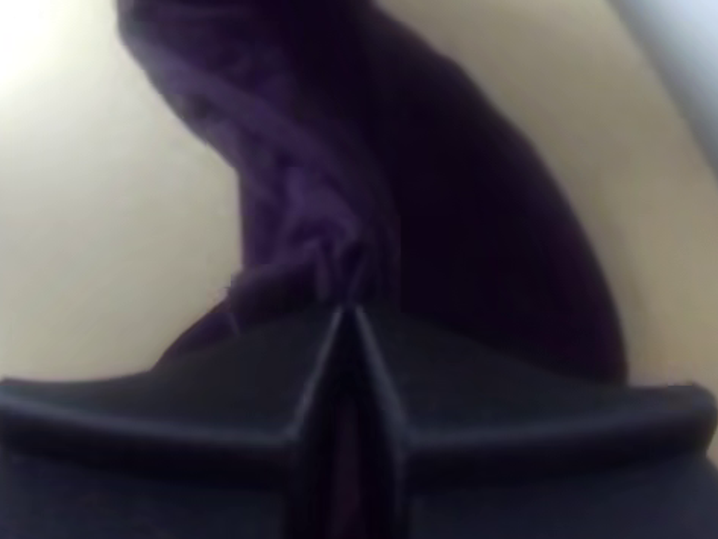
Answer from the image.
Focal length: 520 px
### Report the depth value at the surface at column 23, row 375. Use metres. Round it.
0.27 metres

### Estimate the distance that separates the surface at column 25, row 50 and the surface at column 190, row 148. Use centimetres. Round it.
16 centimetres

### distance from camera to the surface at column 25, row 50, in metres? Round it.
0.30 metres

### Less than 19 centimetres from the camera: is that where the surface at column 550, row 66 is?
Nope

